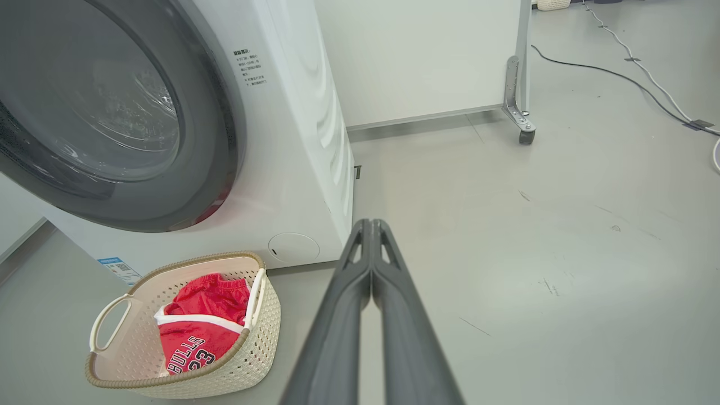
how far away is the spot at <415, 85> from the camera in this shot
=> That's 36.0 inches.
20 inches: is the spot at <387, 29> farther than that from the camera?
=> Yes
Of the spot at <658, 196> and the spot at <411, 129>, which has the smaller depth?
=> the spot at <658, 196>
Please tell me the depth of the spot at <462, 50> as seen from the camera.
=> Around 32.8 inches.
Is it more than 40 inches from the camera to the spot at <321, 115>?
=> No
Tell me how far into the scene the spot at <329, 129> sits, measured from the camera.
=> Roughly 23.6 inches from the viewpoint.
